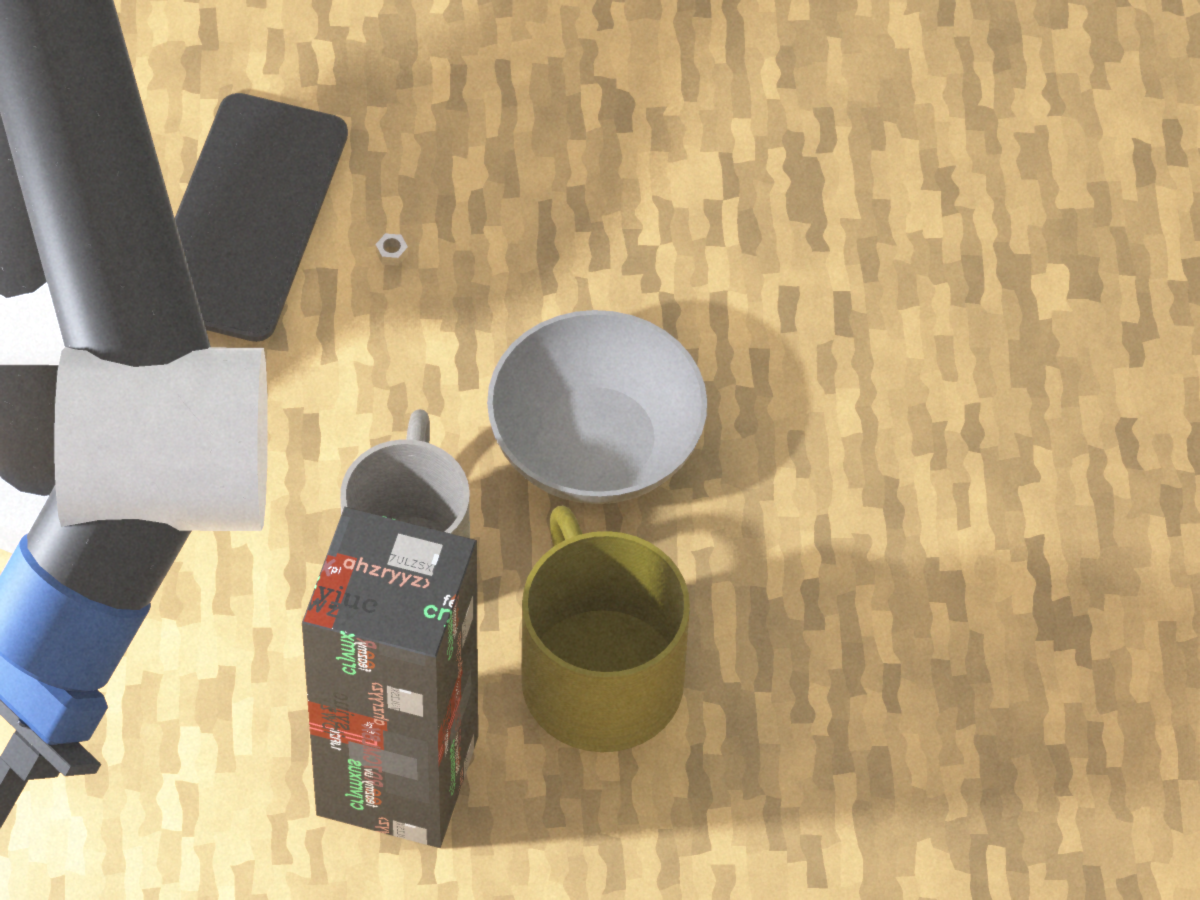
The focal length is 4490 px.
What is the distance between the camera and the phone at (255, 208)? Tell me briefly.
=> 2.59 metres or so.
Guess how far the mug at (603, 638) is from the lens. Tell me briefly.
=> 2.45 metres.
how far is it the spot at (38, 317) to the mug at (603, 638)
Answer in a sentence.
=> The distance is about 0.37 metres.
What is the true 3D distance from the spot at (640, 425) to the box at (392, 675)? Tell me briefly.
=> Straight line: 0.34 metres.
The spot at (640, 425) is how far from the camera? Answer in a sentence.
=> The spot at (640, 425) sits about 2.52 metres away.
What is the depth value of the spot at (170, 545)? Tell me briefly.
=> Roughly 1.95 metres.
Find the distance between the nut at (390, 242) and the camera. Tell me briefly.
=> About 2.58 metres from the camera.
